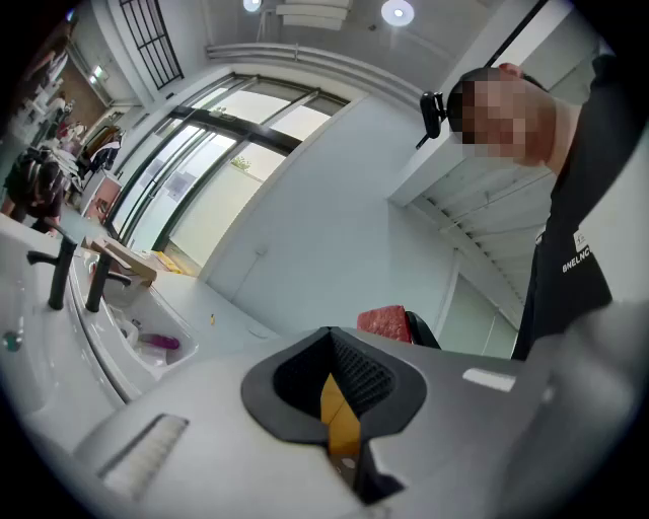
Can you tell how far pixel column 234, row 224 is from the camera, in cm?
Roughly 124.7 cm.

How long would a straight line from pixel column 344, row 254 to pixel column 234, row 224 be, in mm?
About 1033 mm, straight-line.

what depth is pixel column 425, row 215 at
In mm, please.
Looks like 1517 mm.

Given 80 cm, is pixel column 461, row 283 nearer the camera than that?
No.

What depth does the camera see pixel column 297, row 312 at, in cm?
Approximately 122.6 cm.

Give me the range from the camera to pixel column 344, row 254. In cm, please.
I'd estimate 137.9 cm.

